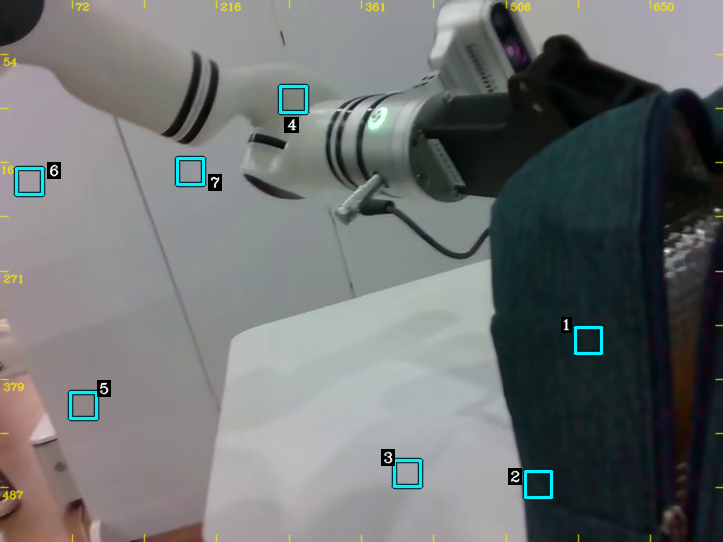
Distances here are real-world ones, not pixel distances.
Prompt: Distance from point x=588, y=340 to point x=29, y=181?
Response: 1464 millimetres

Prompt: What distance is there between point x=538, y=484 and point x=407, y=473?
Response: 188 millimetres

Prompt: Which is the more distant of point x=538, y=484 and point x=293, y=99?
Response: Point x=293, y=99

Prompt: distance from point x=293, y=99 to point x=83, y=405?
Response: 1313 millimetres

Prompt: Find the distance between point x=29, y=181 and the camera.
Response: 1433 millimetres

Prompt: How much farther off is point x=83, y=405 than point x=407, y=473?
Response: 1155 millimetres

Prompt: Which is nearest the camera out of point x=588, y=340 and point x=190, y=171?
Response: Point x=588, y=340

